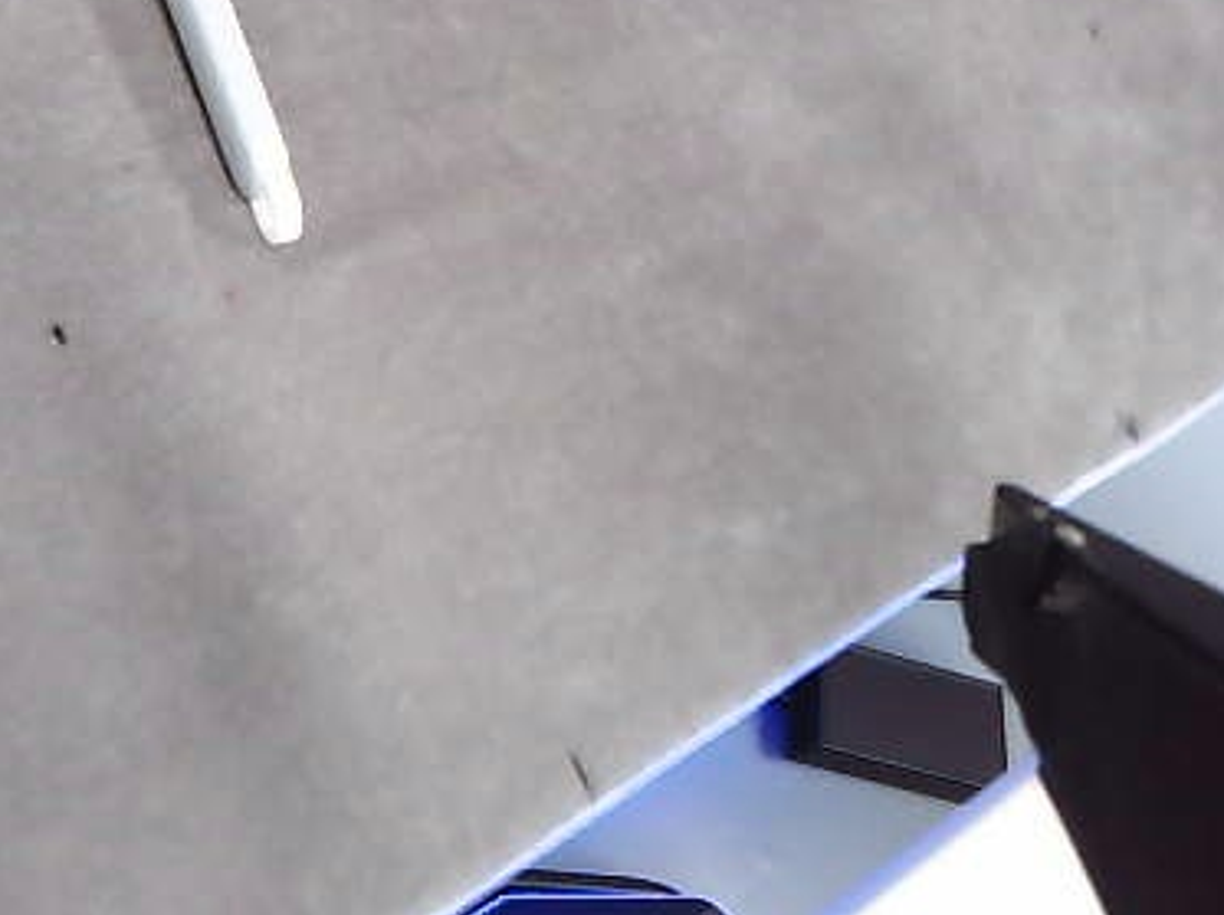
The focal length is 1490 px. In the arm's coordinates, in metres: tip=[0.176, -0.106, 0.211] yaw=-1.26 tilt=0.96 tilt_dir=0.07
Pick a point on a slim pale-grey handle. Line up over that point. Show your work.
Slim pale-grey handle: at (247, 132)
Where the gripper would land: (149, 895)
Gap right in the image ≈ 0.002 m
Gap up in the image ≈ 0.175 m
Image right, in the arm's axes = (cos(yaw), sin(yaw)) = (cos(-1.26), sin(-1.26)) = (0.306, -0.952)
Image up, in the arm's axes = (-sin(yaw), cos(yaw)) = (0.952, 0.306)
Move = gap right * image right + gap up * image up = 0.002 * (0.306, -0.952) + 0.175 * (0.952, 0.306) = (0.167, 0.052) m
New position = tip + move = (0.176, -0.106) + (0.167, 0.052) = (0.343, -0.054) m
Length of the move = sqrt(0.167^2 + 0.052^2) = 0.175 m
Lined up to begin with (within 0.02 m)? 0.175 >= 0.02, so no
